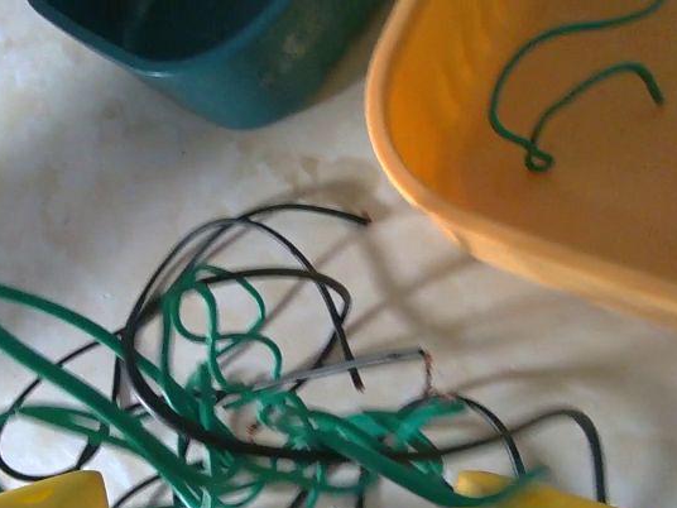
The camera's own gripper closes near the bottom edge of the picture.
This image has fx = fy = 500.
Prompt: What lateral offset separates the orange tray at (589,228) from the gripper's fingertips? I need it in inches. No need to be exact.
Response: My estimate is 4in right.

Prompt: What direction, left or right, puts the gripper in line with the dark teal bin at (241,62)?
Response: My answer: left.

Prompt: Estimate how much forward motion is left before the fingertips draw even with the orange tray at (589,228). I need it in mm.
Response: About 102mm.

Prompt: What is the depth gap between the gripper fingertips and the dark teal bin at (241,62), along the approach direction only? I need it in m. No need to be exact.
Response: Approx. 0.13m.

